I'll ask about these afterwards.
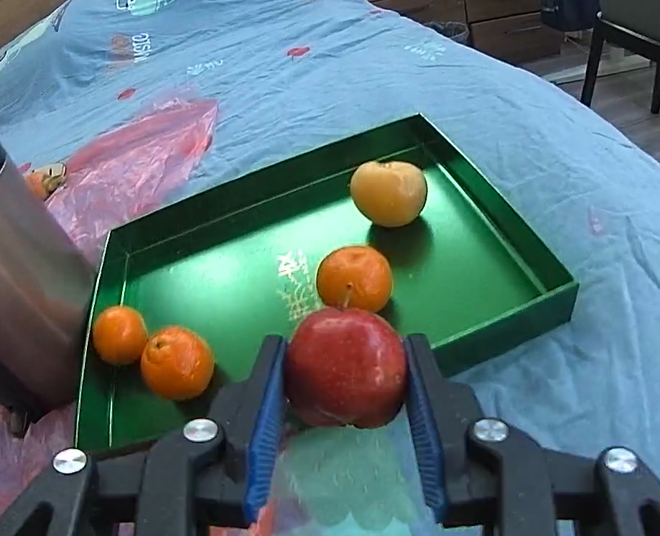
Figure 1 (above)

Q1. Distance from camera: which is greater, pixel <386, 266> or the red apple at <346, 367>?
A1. pixel <386, 266>

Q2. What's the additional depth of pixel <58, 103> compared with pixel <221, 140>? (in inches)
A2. 16.6 inches

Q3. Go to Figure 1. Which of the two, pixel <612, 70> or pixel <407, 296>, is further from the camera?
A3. pixel <612, 70>

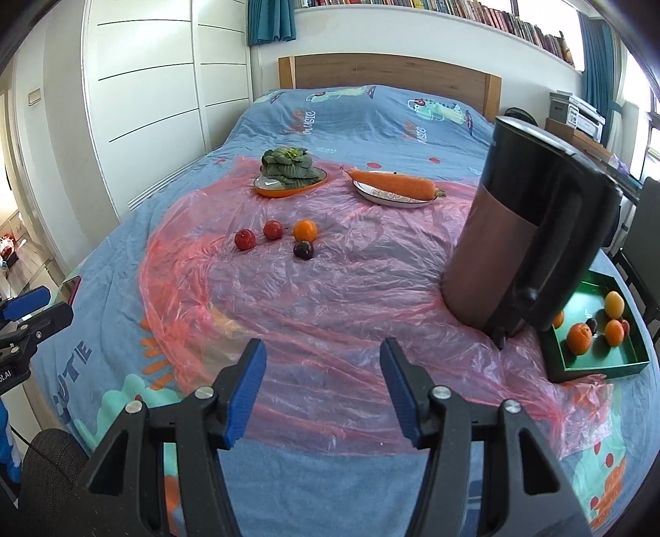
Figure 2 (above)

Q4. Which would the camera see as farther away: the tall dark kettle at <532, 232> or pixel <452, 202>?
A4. pixel <452, 202>

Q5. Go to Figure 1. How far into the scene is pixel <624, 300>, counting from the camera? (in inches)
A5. 8.4 inches

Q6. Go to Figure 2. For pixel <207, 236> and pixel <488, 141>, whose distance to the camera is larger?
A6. pixel <488, 141>

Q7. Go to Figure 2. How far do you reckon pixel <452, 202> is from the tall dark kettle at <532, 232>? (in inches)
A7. 12.6 inches

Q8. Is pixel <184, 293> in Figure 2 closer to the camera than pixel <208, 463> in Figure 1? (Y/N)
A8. N

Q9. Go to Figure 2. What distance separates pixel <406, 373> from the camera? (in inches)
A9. 3.2 inches

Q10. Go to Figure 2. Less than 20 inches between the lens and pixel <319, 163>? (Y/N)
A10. N

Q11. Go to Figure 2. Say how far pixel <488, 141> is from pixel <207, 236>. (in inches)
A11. 54.9 inches

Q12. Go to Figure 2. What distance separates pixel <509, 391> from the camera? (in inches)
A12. 7.6 inches

